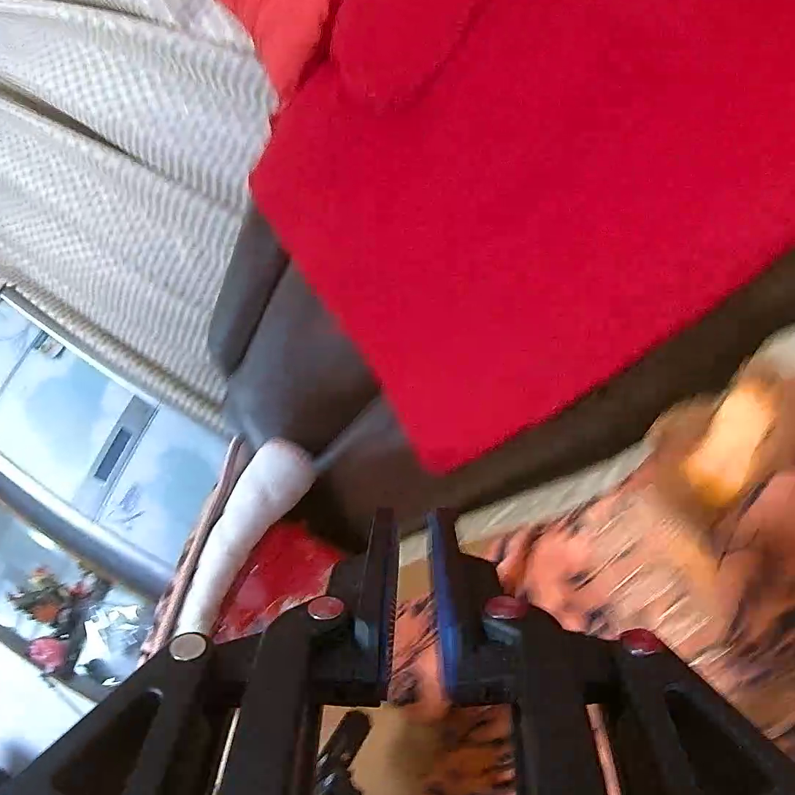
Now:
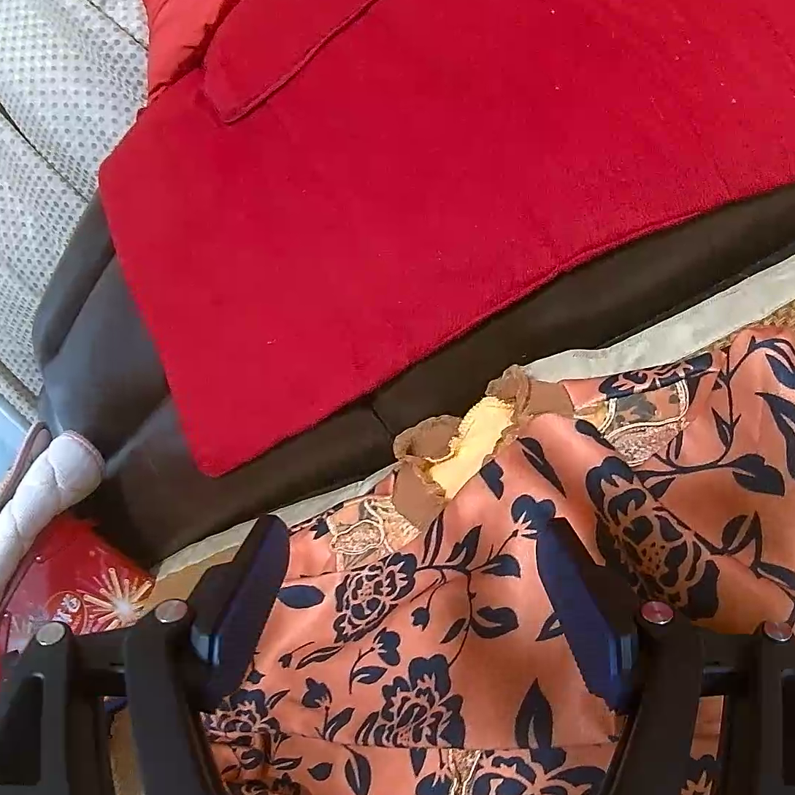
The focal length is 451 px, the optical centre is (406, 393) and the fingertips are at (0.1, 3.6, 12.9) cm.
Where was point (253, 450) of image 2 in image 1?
[486, 443]
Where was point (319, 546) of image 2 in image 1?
[572, 543]
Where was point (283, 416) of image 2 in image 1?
[514, 409]
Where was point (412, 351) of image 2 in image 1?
[650, 338]
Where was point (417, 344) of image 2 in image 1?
[655, 330]
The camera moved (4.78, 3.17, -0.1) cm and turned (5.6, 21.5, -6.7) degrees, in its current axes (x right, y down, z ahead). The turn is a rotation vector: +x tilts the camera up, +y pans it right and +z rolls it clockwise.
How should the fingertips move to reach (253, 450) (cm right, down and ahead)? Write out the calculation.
Match in image 1: (486, 443)
Lens distortion: too large to triangulate
Depth ~ 36.4 cm
Right of the camera ~ -12.9 cm
Down from the camera ~ 4.8 cm
From the fingertips = (right, down, depth) - fingertips = (-12.9, 4.8, 36.4) - (0.1, 3.6, 12.9) = (-13.0, 1.2, 23.5) cm
Is that point where the fingertips would close? no
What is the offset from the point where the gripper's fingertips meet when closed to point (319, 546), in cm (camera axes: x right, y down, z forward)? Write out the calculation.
Match in image 1: (572, 543)
Lens distortion: too large to triangulate
Depth ~ 31.6 cm
Right of the camera ~ -6.4 cm
Down from the camera ~ 11.4 cm
From the fingertips = (right, down, depth) - fingertips = (-6.4, 11.4, 31.6) - (0.1, 3.6, 12.9) = (-6.5, 7.8, 18.7) cm
Is that point where the fingertips would close? no
